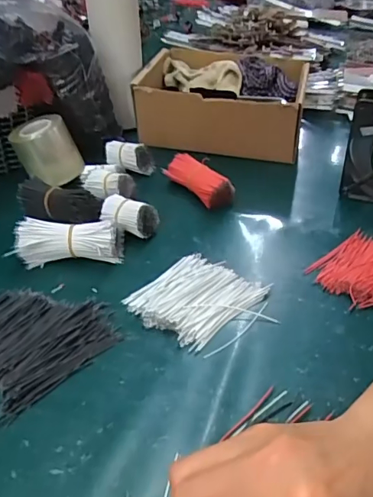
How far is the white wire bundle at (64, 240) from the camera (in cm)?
44.2
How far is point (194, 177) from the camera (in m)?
0.532
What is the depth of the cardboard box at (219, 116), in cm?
65.6
